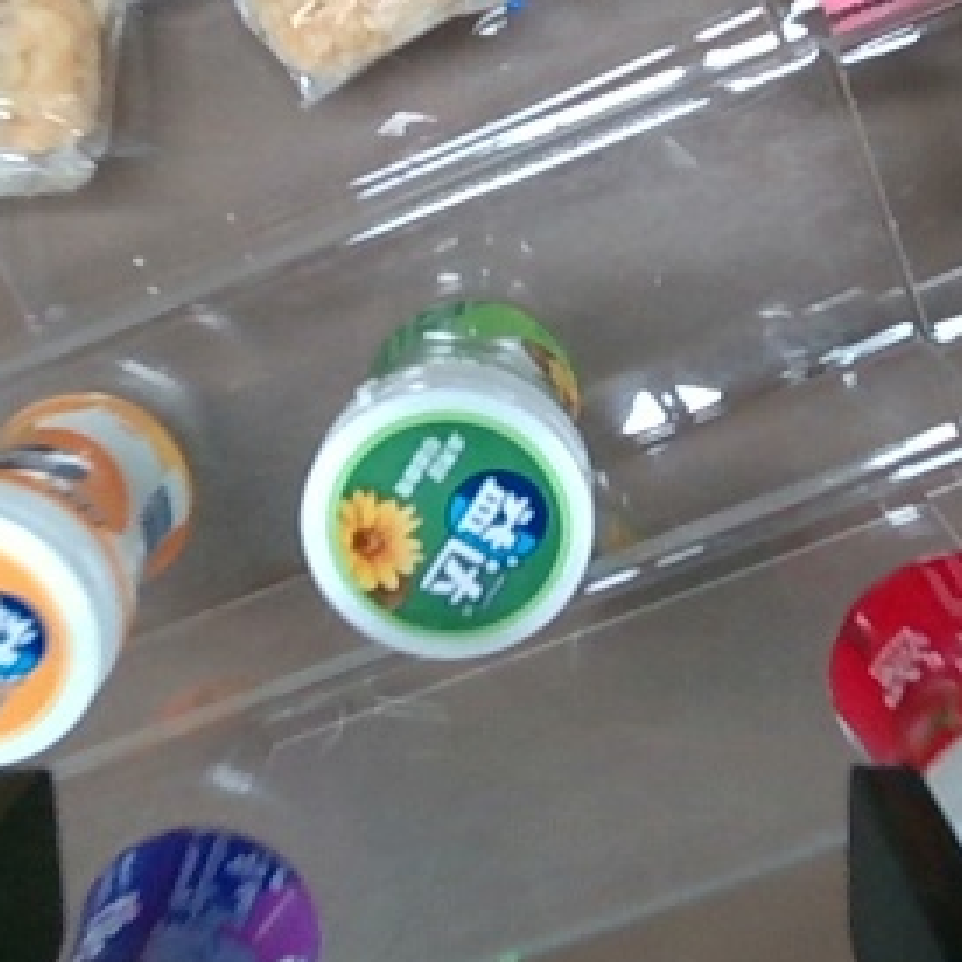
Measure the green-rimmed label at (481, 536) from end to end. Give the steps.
True size: about 4.3 cm
Edges: (344, 479), (557, 568)
Size in pixels = sqrt((557 - 344)^2 + (568 - 479)^2) = 231 px
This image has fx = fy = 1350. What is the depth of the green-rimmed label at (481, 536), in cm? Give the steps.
Distance = focal length * true size / size in pixels = 1350 * 4.3 / 231 = 25.1 cm
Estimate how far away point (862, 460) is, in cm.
41.4
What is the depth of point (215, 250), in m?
0.409
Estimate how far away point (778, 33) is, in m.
0.393
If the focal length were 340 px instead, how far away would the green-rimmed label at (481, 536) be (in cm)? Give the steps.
Distance = focal length * true size / size in pixels = 340 * 4.3 / 231 = 6.3 cm
